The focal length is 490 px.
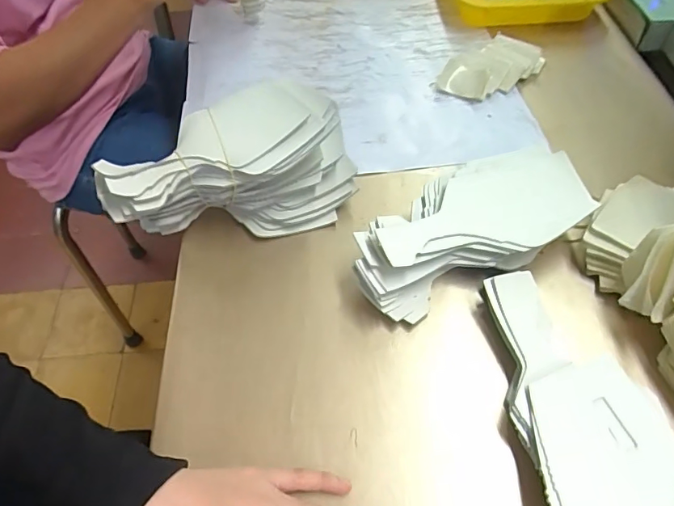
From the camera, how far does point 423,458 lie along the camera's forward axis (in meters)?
0.337

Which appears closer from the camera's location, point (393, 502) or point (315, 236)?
point (393, 502)

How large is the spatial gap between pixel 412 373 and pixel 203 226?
232mm

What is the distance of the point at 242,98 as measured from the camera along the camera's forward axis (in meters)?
0.452

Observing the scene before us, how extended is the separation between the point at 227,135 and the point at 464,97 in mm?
263

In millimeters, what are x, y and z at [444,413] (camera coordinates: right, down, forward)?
(78, 116, 353)

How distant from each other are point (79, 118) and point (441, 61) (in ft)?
1.639

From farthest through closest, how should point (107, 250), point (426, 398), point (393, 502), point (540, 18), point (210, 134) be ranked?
point (107, 250) → point (540, 18) → point (210, 134) → point (426, 398) → point (393, 502)

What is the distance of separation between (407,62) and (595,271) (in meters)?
0.320

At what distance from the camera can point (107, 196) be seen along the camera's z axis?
405mm

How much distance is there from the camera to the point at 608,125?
51.7cm

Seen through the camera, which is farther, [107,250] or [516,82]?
[107,250]

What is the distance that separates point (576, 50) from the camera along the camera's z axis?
1.887 ft

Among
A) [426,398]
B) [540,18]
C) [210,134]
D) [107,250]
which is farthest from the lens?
[107,250]

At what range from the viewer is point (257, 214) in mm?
452

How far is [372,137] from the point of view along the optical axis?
50.9 centimetres

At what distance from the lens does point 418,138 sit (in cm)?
50.8

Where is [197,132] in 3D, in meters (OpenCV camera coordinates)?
(-0.124, -0.106, 0.434)

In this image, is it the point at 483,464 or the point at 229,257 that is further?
the point at 229,257

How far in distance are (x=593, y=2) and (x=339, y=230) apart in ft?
1.396

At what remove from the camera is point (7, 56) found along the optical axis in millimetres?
524

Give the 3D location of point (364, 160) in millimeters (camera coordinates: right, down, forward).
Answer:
(28, -93, 495)

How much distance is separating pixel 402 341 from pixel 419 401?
0.049 metres
